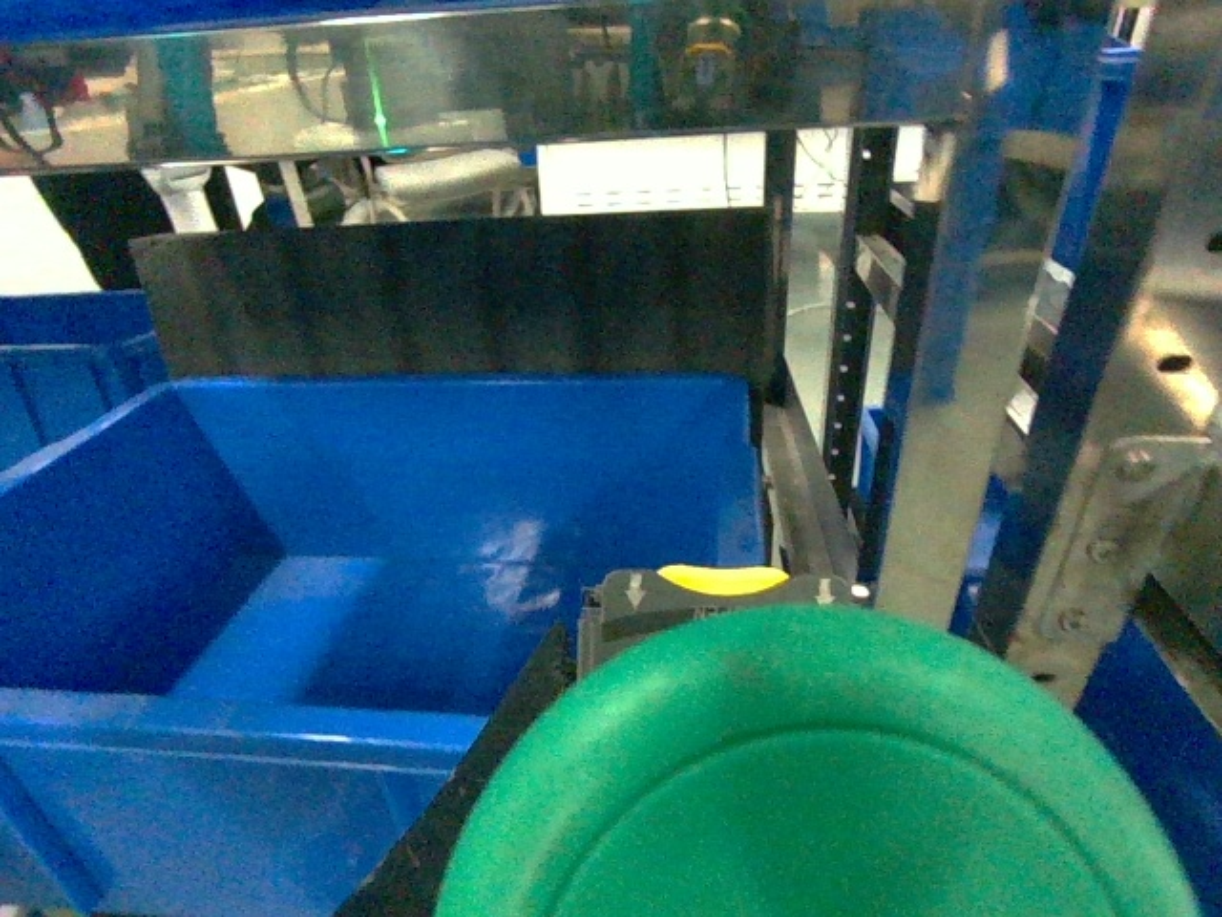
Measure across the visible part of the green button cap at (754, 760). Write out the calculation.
True size ≈ 6.2 cm
Edges: (503, 760), (1116, 760)
Size in pixels = 1116 - 503 = 613 px
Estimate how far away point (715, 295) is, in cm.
54.5
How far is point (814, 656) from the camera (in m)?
0.069
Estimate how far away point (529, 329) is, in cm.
57.2
